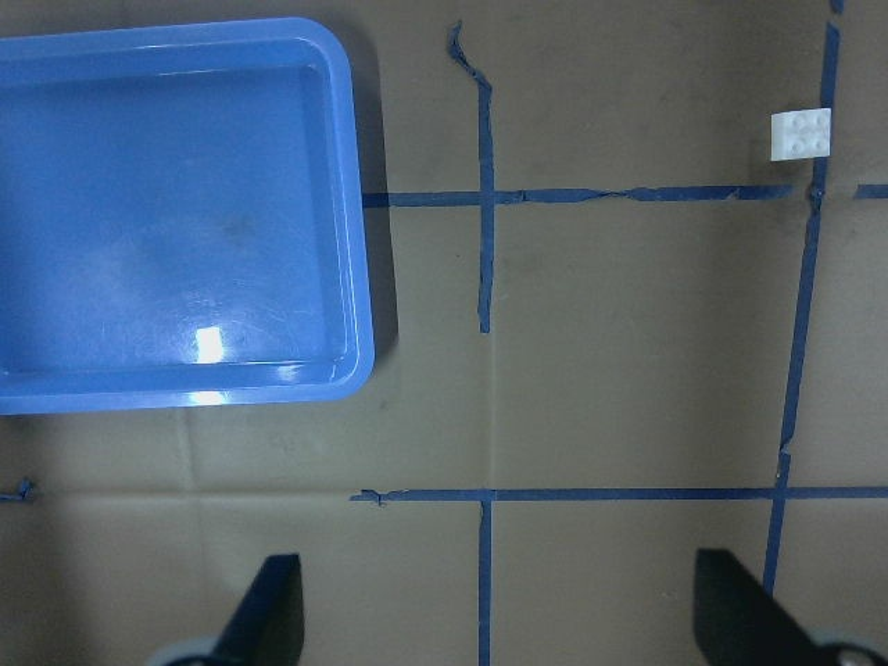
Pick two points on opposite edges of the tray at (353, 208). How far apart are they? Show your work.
Actual size ≈ 26.5 cm
Edge pixels: (171, 26), (189, 406)
Size in pixels = √((189 - 171)² + (406 - 26)²) = 380 px
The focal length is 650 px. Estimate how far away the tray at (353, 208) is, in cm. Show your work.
Depth = focal length × actual size / size in pixels = 650 × 26.5 / 380 = 45.3 cm
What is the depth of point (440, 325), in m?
0.496
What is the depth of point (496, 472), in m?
0.524
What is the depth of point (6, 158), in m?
0.475
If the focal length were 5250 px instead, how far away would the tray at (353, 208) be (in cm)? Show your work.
Depth = focal length × actual size / size in pixels = 5250 × 26.5 / 380 = 366.1 cm
